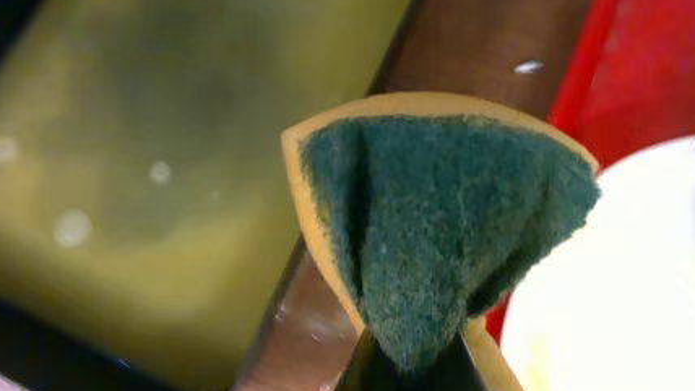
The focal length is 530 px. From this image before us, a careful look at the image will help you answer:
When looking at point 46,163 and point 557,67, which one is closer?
point 557,67

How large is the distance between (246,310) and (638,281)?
0.161m

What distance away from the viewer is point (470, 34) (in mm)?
235

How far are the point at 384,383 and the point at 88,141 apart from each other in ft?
0.742

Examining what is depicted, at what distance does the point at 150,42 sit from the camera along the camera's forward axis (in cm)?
25.8

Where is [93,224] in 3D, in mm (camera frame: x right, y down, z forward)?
(-109, 12, 246)

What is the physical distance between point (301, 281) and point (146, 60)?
0.127 metres

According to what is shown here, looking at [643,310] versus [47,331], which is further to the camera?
[47,331]

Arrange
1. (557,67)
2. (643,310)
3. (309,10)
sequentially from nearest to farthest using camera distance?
(643,310) < (557,67) < (309,10)

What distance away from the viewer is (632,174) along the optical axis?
190mm

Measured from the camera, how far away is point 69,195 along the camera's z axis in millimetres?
251

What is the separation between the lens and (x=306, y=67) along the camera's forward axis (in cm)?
24.3

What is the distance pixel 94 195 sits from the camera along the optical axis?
24.9 cm

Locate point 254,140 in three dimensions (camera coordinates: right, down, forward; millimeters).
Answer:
(-41, -25, 241)

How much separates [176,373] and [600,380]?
0.556 feet

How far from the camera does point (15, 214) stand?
0.252m

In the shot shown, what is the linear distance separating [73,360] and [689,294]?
0.811ft

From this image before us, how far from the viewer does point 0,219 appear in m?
0.253

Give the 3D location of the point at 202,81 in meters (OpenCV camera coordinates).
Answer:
(-0.066, -0.053, 0.250)

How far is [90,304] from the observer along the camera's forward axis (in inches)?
9.45

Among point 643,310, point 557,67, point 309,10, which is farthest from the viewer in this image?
point 309,10

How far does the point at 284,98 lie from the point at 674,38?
17.9cm
